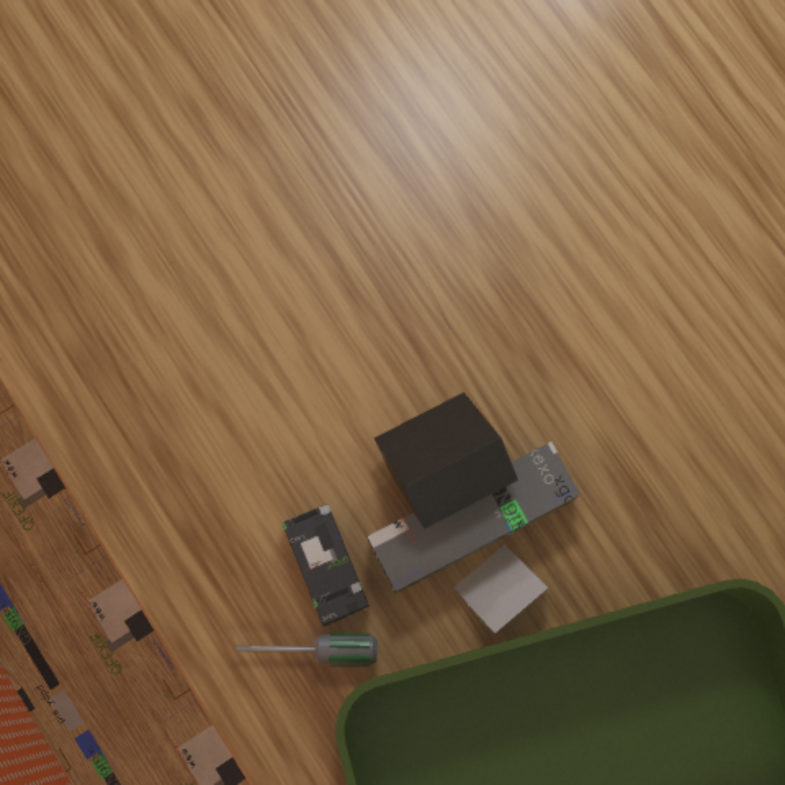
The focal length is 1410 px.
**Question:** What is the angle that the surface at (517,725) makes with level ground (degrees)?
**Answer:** 0°.

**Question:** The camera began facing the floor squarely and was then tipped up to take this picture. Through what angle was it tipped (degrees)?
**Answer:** 11°.

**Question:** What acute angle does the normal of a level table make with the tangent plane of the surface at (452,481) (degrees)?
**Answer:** 50°.

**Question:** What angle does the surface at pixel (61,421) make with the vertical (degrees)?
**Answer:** 90°.

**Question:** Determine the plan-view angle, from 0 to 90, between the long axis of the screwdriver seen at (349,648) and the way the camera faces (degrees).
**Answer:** 89°.

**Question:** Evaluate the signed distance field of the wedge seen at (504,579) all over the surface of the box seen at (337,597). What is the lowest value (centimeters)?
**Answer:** 5.9 cm.

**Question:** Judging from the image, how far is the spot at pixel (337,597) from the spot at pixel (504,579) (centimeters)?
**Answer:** 11.4 cm.

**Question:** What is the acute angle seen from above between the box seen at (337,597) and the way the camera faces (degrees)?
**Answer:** 23°.

